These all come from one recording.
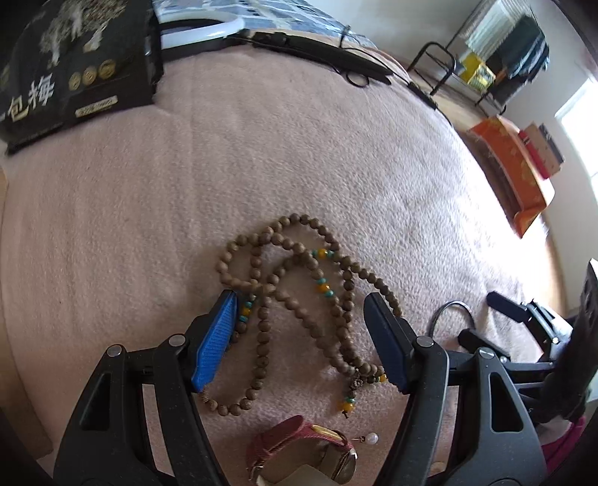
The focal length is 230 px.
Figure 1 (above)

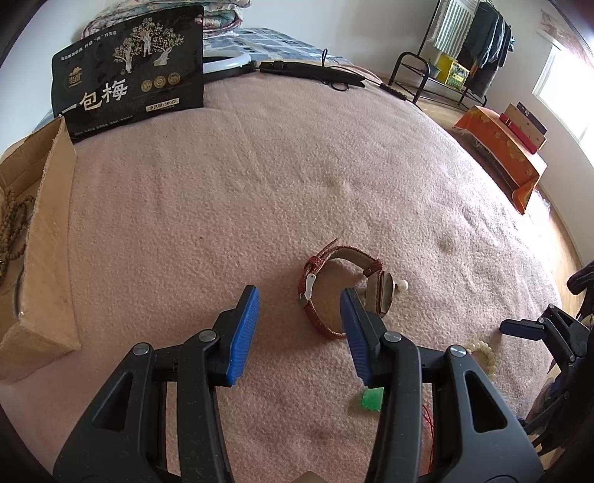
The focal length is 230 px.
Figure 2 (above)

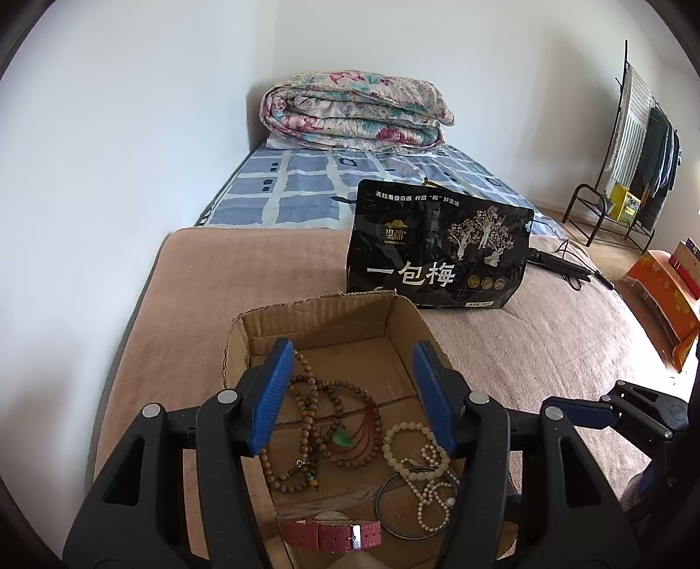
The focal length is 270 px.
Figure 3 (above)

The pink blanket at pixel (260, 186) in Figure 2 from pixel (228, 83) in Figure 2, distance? ~26.0 cm
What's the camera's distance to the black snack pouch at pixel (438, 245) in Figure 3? ~30.0 cm
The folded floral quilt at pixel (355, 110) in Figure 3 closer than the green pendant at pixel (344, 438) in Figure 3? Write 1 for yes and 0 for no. 0
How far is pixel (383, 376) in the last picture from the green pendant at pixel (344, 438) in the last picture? ~7.6 cm
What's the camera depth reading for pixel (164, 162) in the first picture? ~13.7 cm
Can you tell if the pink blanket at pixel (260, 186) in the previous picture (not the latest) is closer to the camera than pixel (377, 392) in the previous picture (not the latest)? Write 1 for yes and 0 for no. 0
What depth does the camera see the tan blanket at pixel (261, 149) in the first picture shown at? ~16.4 cm
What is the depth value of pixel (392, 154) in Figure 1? ~20.9 cm
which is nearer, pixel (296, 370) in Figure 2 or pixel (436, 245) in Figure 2 pixel (296, 370) in Figure 2
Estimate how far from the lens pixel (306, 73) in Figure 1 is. ~23.4 cm
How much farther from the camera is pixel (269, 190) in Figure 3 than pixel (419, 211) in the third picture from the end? 43.1 cm
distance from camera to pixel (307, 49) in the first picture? ~23.9 cm
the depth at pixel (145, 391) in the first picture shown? ~8.2 cm
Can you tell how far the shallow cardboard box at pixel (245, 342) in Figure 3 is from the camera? ~24.0 cm
